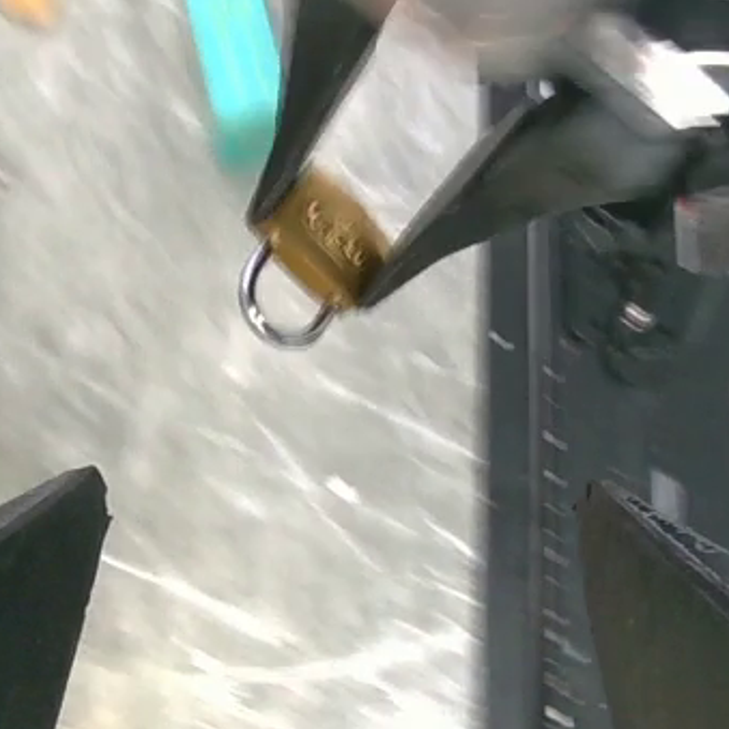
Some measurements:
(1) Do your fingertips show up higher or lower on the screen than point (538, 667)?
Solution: higher
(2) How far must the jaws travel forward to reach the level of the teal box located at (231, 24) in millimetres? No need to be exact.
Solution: 341 mm
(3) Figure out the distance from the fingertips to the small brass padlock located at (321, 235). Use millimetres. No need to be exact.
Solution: 122 mm
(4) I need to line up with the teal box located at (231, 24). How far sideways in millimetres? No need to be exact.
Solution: left: 72 mm
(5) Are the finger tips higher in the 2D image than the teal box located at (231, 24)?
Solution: no
